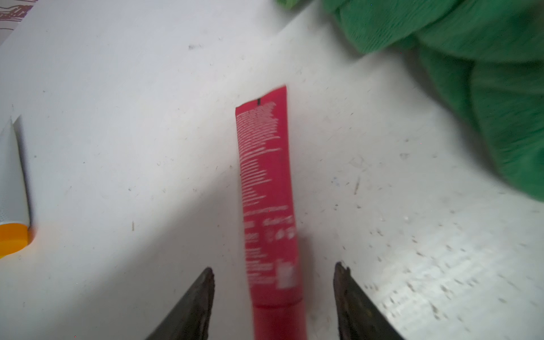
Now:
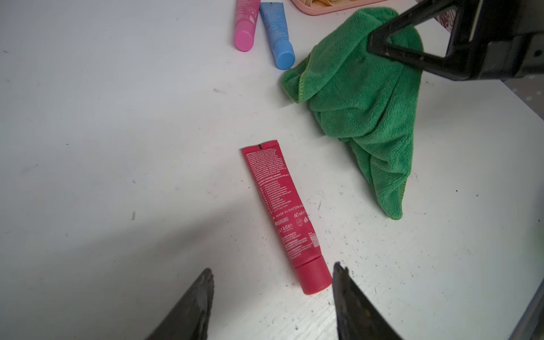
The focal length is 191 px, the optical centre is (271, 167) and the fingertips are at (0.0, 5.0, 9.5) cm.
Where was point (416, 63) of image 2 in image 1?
out of view
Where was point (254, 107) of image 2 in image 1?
[240, 48]
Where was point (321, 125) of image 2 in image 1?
[346, 35]
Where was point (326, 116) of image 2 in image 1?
[350, 10]
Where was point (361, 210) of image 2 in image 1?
[458, 184]
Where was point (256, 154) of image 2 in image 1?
[246, 115]
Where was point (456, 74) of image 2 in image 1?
out of view
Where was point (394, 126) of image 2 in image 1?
out of view
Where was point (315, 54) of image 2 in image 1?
out of view
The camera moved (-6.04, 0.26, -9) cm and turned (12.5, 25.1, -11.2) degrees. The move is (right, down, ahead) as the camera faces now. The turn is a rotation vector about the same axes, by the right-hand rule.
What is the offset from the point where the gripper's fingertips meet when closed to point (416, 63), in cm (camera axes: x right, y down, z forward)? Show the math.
Match in image 1: out of view, so can't triangulate
Depth: about 15.3 cm
Right of the camera: about 11.7 cm
Down from the camera: about -7.8 cm
From the fingertips = (right, down, depth) - fingertips = (11.7, -7.8, 15.3) - (0.0, 5.0, 9.5) = (11.7, -12.8, 5.8) cm
Between the fingers? no
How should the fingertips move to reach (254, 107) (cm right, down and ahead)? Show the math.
Match in image 1: (240, 48)
Lens distortion: small
With the camera's turn undone = (240, 48) rotated by (-12.5, -25.1, 11.2) degrees = (174, 75)
Parallax in x = 174 - 254 = -80 px
Pixels from centre = 174 - 271 = -97 px
Depth = (focal length * move right - pixels from centre * move ahead) / parallax = (191 * (-6.04) - (-97) * (-9)) / (-80) = (-1153.64 - 873) / (-80) = -2026.64 / (-80) = 25.3 cm
Right of the camera: about -2.2 cm
Down from the camera: about -7.4 cm
From the fingertips = (right, down, depth) - fingertips = (-2.2, -7.4, 25.3) - (0.0, 5.0, 9.5) = (-2.2, -12.4, 15.8) cm
Between the fingers? no
